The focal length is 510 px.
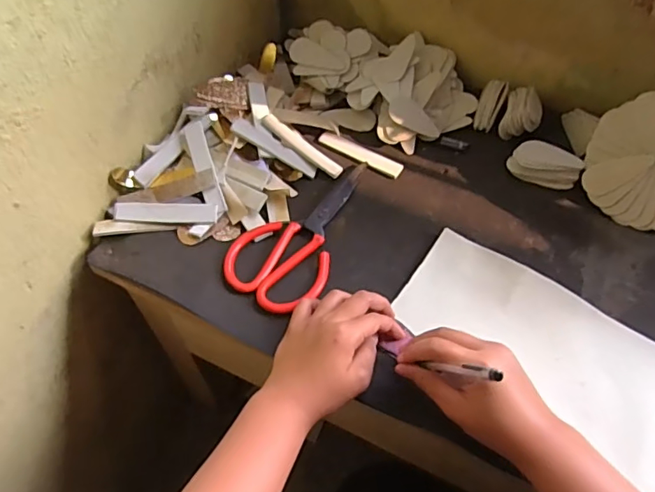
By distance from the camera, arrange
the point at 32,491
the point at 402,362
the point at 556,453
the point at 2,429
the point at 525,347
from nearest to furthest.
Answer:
1. the point at 556,453
2. the point at 402,362
3. the point at 525,347
4. the point at 2,429
5. the point at 32,491

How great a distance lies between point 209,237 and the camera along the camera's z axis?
52.5 centimetres

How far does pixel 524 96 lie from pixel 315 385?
0.430 m

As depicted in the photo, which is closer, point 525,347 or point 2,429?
point 525,347

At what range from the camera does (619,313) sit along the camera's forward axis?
0.480 meters

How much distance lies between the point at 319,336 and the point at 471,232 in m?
0.218

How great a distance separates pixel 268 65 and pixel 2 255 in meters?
0.404

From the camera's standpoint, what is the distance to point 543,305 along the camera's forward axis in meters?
0.474

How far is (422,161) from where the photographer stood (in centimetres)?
59.7

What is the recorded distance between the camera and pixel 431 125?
0.601 meters

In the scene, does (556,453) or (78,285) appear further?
(78,285)

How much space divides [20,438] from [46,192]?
277 millimetres

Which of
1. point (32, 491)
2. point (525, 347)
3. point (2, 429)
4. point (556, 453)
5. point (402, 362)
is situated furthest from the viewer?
point (32, 491)

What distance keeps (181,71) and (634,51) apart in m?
0.498

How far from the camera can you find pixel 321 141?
61.0 centimetres

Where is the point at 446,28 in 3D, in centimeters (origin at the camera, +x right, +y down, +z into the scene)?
(15.1, -27.6, 64.2)

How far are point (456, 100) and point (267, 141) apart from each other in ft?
0.801

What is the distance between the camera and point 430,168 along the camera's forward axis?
23.33 inches

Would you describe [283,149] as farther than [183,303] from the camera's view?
Yes

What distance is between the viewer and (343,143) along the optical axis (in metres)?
0.608

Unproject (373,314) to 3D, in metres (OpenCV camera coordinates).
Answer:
(0.040, 0.061, 0.447)

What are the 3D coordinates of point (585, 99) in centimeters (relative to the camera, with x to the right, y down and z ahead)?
(31.9, -18.0, 62.3)

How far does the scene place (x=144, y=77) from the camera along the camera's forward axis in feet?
1.700
